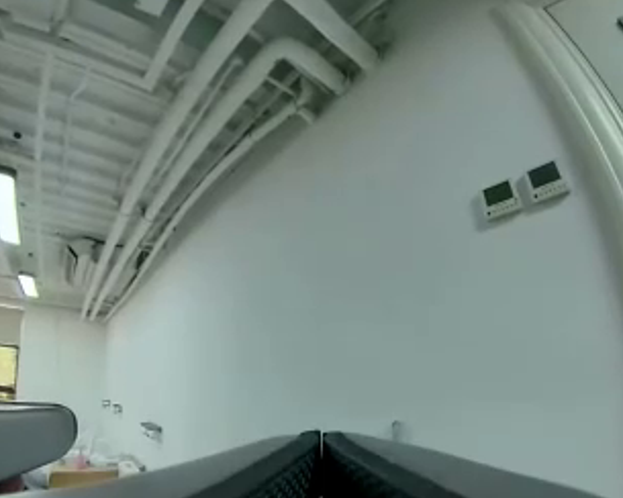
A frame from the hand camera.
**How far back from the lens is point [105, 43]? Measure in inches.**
49.2 in

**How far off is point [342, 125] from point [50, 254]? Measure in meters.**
4.239 m

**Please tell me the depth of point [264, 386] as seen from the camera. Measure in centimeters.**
122.9 cm

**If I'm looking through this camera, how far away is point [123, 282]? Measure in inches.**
151.4 in

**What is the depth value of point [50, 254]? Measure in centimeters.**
342.6 cm

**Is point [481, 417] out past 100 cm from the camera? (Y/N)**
N

